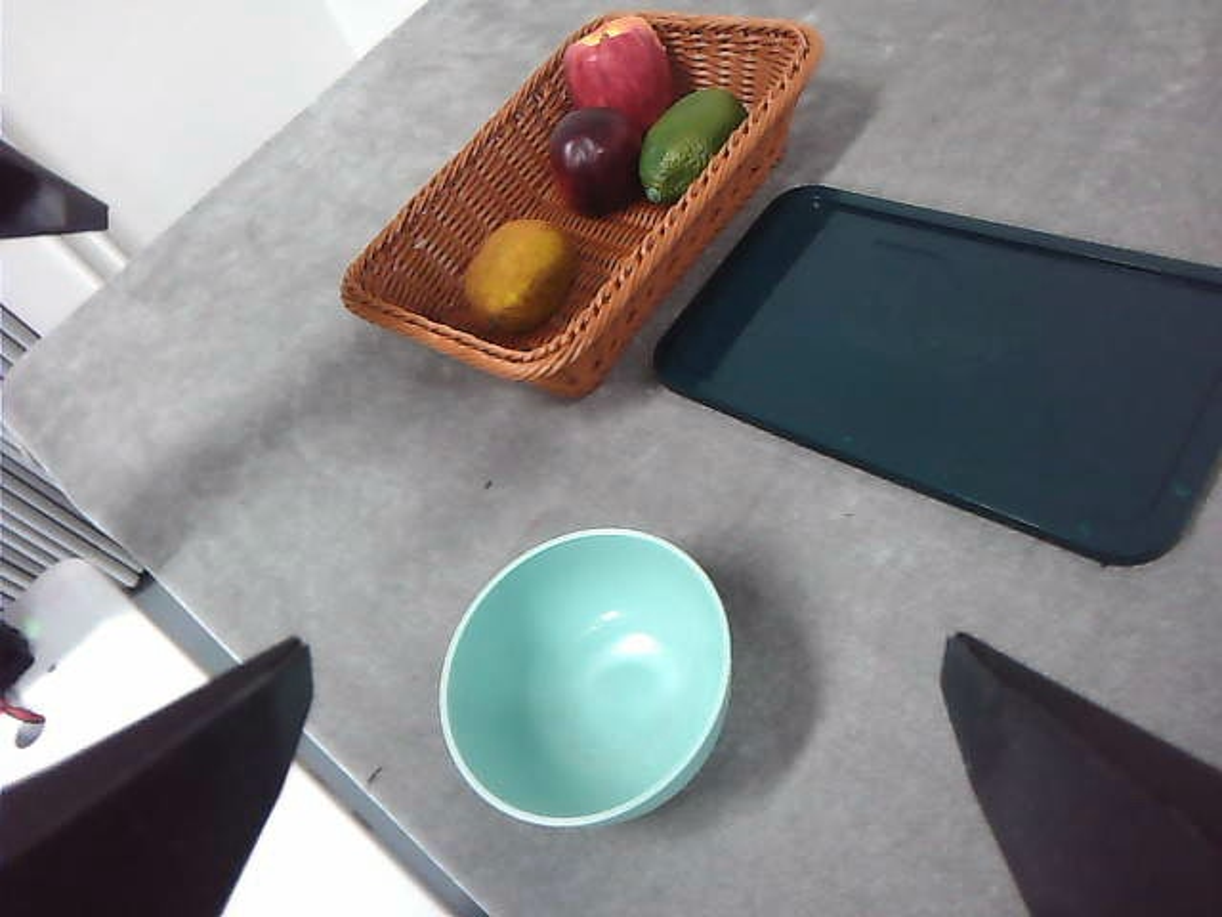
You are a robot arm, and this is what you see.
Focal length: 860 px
Operator: Would the yellowish fruit make it through a 0.02m-wide passage? (Y/N)
Robot: N
Operator: distance from camera to the brown wicker basket, in metres? Leave out the unit.
Robot: 0.476
Operator: i need the depth for the plate
Give it in metres. Leave out the unit.
Robot: 0.420
